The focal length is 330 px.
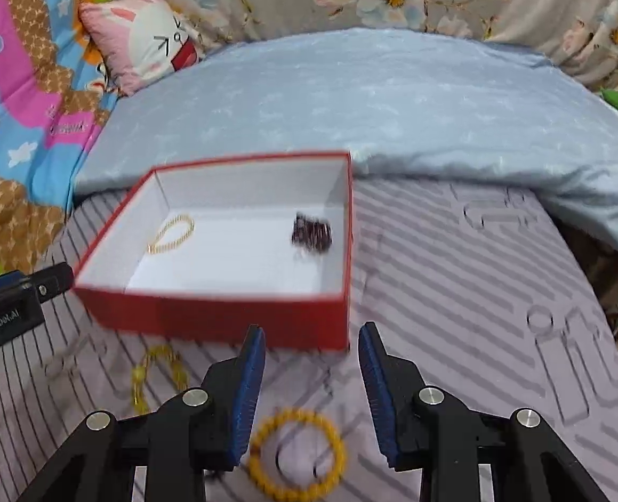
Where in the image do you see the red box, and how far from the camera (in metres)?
(223, 310), 0.207 metres

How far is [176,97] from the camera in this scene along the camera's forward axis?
63.6cm

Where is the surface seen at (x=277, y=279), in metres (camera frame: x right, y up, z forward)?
(-0.028, -0.025, 0.290)

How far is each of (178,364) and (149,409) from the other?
4.5 centimetres

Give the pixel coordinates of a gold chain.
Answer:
[172, 233]

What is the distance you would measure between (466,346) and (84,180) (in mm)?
548

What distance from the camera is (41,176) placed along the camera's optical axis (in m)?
0.420

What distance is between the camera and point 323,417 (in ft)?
0.652

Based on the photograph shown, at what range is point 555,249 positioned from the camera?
0.917ft

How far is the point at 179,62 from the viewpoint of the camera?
865 millimetres

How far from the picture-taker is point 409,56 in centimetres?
73.9

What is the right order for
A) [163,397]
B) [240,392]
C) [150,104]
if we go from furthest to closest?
[150,104] → [163,397] → [240,392]

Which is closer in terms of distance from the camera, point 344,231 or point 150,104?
point 344,231

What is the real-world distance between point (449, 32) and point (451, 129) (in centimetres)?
75.4

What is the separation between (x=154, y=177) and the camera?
34.9cm

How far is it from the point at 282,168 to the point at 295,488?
0.942ft

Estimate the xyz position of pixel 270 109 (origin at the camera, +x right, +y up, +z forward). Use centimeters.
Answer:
(-6.4, 23.1, 50.5)

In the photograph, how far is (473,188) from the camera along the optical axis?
0.359 metres

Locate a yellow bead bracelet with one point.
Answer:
[297, 455]

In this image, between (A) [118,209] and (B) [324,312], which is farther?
(A) [118,209]

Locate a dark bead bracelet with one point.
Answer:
[311, 231]
